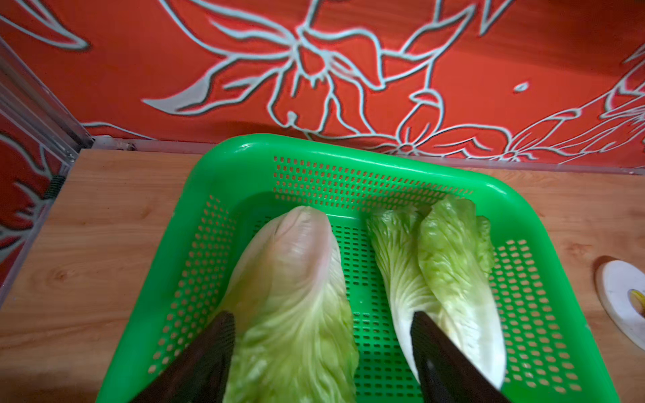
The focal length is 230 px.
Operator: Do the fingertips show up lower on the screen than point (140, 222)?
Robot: Yes.
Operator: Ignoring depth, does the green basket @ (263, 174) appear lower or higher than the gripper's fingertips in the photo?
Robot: In the photo, the green basket @ (263, 174) appears higher than the gripper's fingertips.
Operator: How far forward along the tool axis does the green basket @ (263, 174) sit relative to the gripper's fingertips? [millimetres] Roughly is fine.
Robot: The green basket @ (263, 174) lies ahead of the gripper tips, along the gripper axis, by 172 mm.
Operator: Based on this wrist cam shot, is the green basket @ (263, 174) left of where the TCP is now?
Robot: Yes
